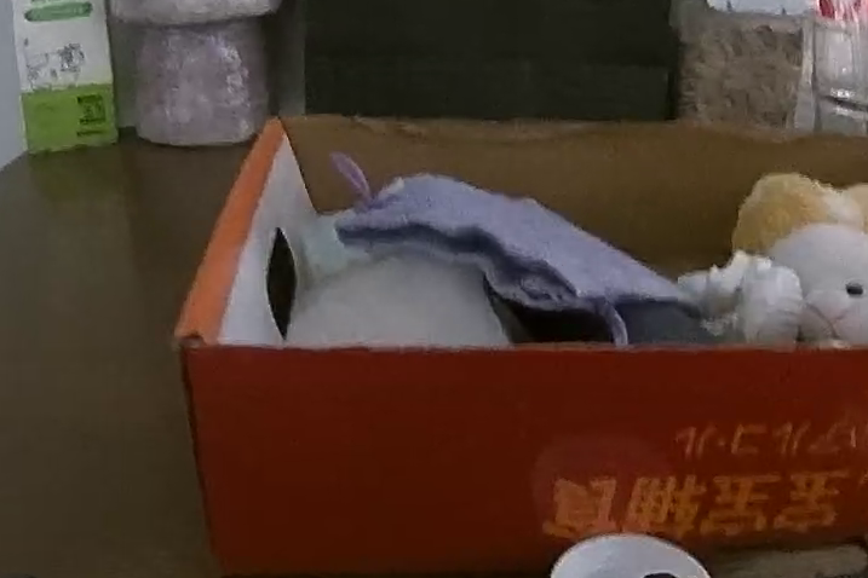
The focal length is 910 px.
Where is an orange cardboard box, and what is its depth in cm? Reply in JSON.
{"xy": [345, 458], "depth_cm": 21.7}
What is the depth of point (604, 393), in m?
0.205
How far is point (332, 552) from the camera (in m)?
0.234
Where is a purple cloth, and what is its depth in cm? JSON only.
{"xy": [540, 263], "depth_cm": 24.9}
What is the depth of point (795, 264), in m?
0.323
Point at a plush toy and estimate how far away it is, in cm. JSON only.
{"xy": [782, 202], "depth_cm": 34.6}
